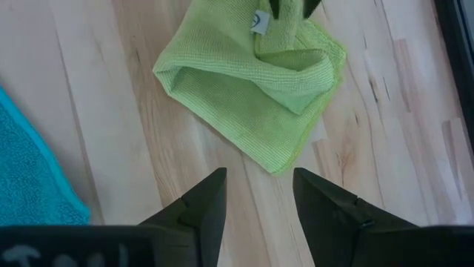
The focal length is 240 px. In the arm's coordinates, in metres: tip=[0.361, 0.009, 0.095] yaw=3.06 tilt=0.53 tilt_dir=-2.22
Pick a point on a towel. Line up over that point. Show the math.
Towel: at (40, 201)
Where the gripper would land: (214, 165)
Offset right in the picture ~ -0.126 m
Offset up in the picture ~ -0.023 m
Picture right, in the arm's axes = (cos(yaw), sin(yaw)) = (cos(3.06), sin(3.06)) = (-0.997, 0.082)
Picture up, in the arm's axes = (-sin(yaw), cos(yaw)) = (-0.082, -0.997)
Move = offset right * picture right + offset up * picture up = -0.126 * (-0.997, 0.082) + (-0.023) * (-0.082, -0.997) = (0.128, 0.013) m
Target = tip + move = (0.361, 0.009) + (0.128, 0.013) = (0.489, 0.022) m
Length of the move = sqrt(0.128**2 + 0.013**2) = 0.129 m
Lined up already (within 0.02 m)? 0.129 >= 0.02, so no
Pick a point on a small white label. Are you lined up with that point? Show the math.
Small white label: at (259, 28)
Where the gripper would land: (214, 165)
Offset right in the picture ~ 0.041 m
Offset up in the picture ~ 0.130 m
Picture right, in the arm's axes = (cos(yaw), sin(yaw)) = (cos(3.06), sin(3.06)) = (-0.997, 0.082)
Picture up, in the arm's axes = (-sin(yaw), cos(yaw)) = (-0.082, -0.997)
Move = offset right * picture right + offset up * picture up = 0.041 * (-0.997, 0.082) + 0.130 * (-0.082, -0.997) = (-0.052, -0.126) m
Target = tip + move = (0.361, 0.009) + (-0.052, -0.126) = (0.309, -0.117) m
Length of the move = sqrt((-0.052)**2 + (-0.126)**2) = 0.136 m
Lined up (within 0.02 m)? 0.136 >= 0.02, so no
